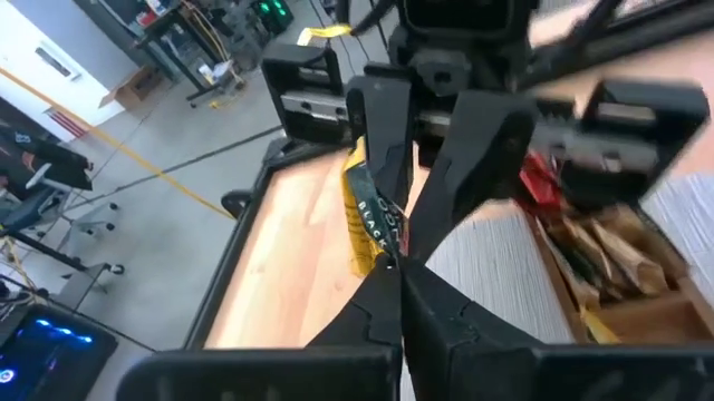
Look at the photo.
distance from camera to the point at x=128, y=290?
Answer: 96.7 in.
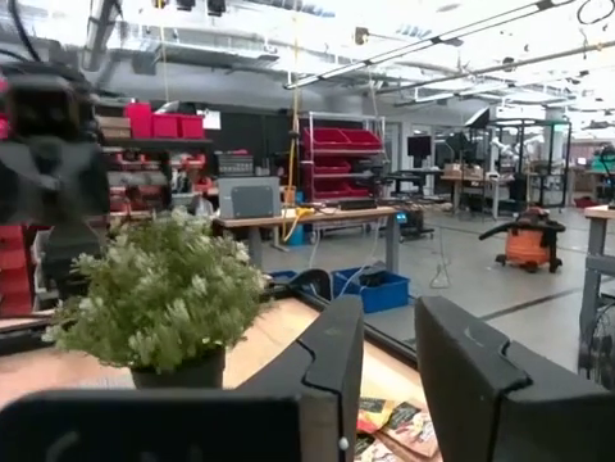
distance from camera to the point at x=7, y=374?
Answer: 22.5 in.
